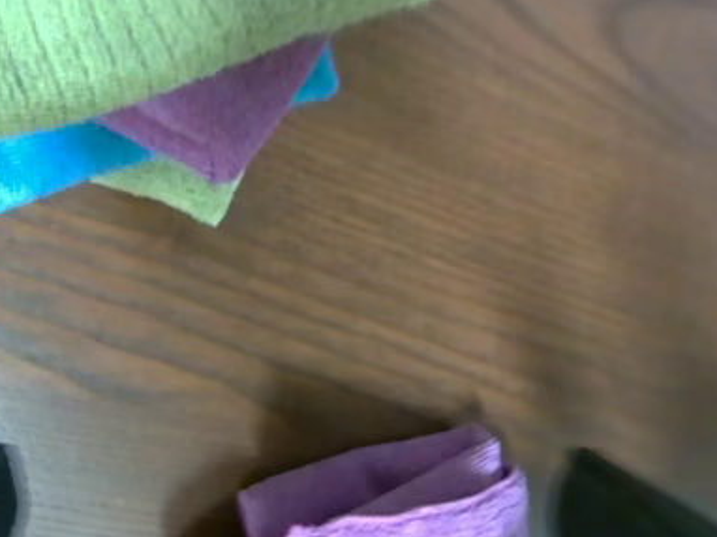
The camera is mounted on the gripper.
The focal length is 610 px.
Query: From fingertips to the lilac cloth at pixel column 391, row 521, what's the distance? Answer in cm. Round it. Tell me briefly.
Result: Straight-line range from the fingertips to the lilac cloth at pixel column 391, row 521: 16cm.
